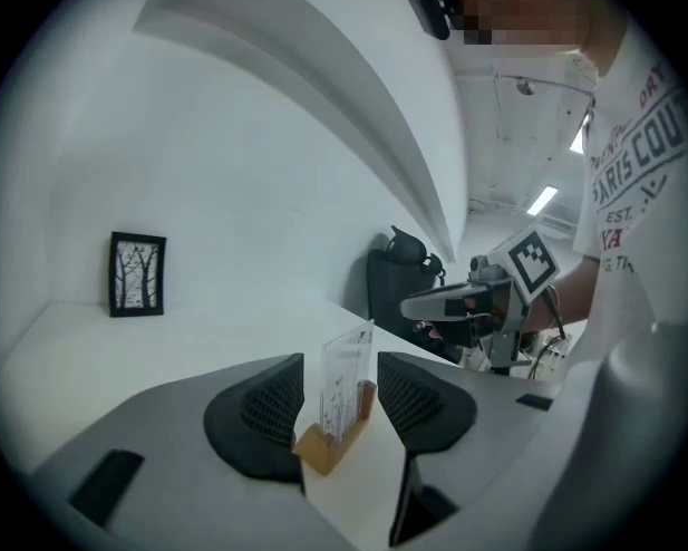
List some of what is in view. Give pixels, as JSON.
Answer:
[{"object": "clear card", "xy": [345, 377]}, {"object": "small wooden holder", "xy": [322, 444]}]

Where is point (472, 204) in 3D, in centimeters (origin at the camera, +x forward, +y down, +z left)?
(340.2, -174.5, -321.6)

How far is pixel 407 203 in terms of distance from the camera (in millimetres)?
1041

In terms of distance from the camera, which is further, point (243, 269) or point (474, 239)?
point (474, 239)

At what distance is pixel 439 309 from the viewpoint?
178 mm

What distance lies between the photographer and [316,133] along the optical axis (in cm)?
41.4

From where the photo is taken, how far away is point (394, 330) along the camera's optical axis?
91.5 centimetres

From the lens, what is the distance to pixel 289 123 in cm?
34.5

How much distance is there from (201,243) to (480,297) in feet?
1.598

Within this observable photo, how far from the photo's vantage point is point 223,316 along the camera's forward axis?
362 millimetres

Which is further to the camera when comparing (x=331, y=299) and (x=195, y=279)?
(x=331, y=299)

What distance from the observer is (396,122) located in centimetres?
47.6

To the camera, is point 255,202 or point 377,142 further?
point 377,142

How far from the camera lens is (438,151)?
790mm

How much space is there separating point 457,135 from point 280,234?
195.9cm

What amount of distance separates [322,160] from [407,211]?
2.594ft

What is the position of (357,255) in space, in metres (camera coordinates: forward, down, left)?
(0.754, -0.089, -0.061)

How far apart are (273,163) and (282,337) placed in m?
0.449
